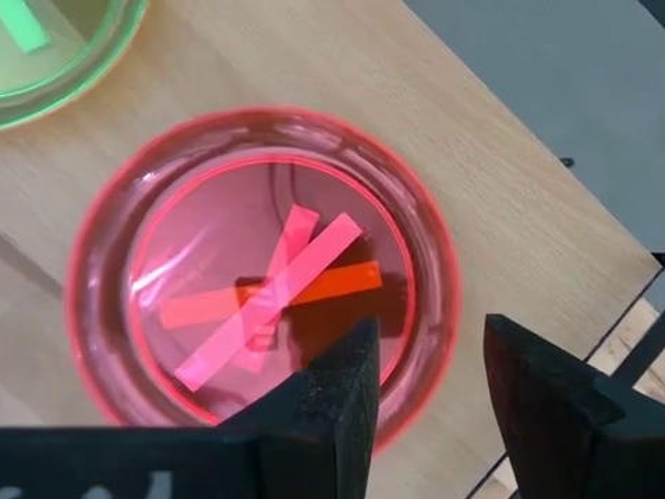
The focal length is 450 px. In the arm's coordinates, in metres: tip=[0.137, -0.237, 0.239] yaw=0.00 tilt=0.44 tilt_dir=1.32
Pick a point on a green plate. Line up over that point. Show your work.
Green plate: at (36, 48)
Going straight down, the gripper lands at: (391, 308)
Error right in the image ≈ -0.152 m
Error up in the image ≈ 0.109 m
Image right, in the arm's axes = (cos(yaw), sin(yaw)) = (cos(0.00), sin(0.00)) = (1.000, 0.000)
Image up, in the arm's axes = (-sin(yaw), cos(yaw)) = (0.000, 1.000)
Move = error right × image right + error up × image up = -0.152 × (1.000, 0.000) + 0.109 × (0.000, 1.000) = (-0.152, 0.109) m
Target = tip + move = (0.137, -0.237) + (-0.152, 0.109) = (-0.015, -0.128) m
Distance to move = √((-0.152)² + 0.109²) = 0.187 m
Lined up already (within 0.02 m)? 0.187 ≥ 0.02, so no
